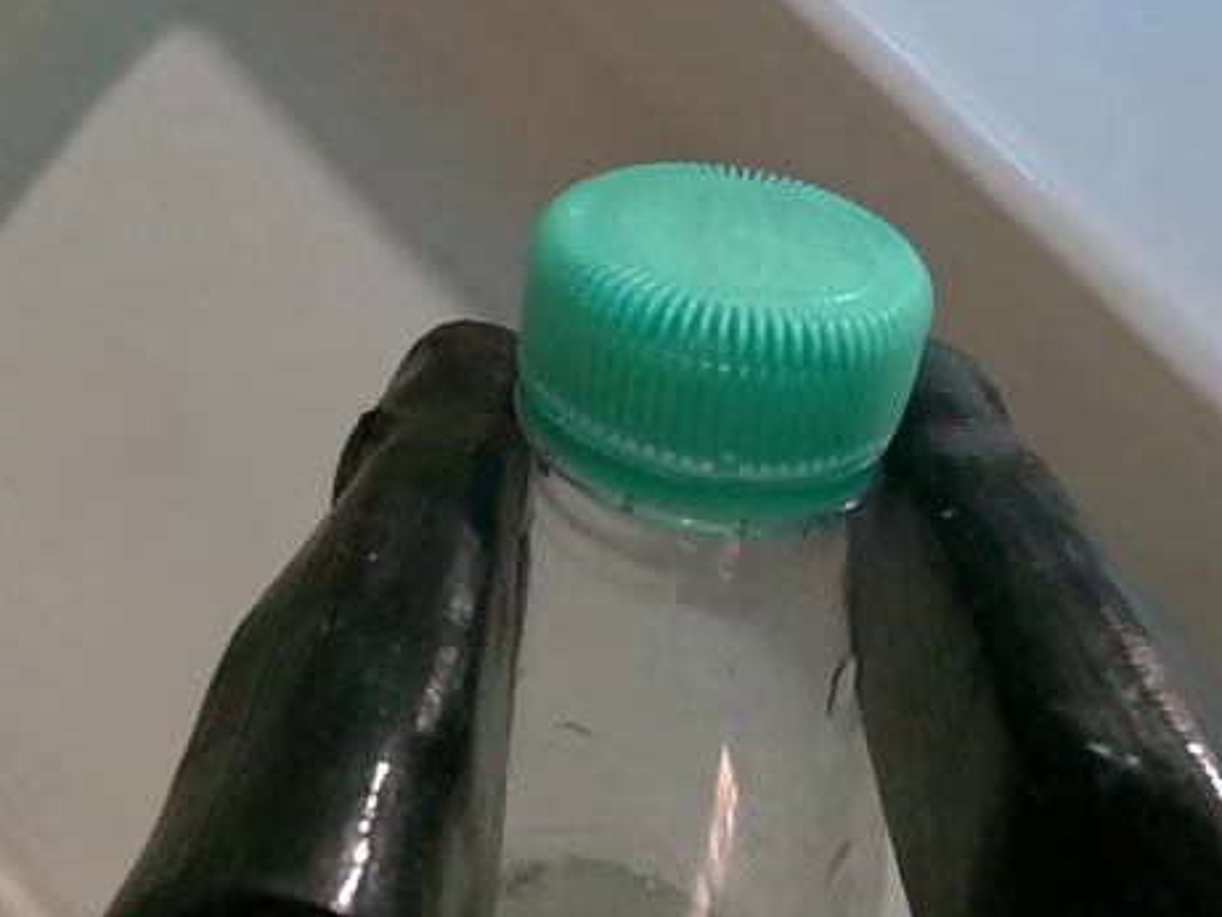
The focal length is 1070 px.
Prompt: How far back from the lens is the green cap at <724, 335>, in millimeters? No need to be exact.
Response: It's roughly 70 millimeters from the lens.

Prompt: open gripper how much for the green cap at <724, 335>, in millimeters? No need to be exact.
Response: 29 millimeters or so.

